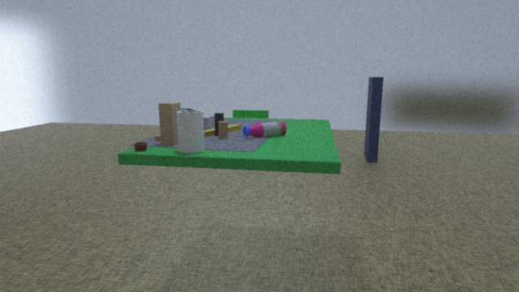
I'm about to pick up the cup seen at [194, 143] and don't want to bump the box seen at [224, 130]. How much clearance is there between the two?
12.4 cm
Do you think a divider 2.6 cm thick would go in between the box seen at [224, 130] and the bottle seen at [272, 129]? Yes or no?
yes
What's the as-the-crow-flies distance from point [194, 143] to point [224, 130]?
18.6 cm
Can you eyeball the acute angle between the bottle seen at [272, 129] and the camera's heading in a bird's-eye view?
65°
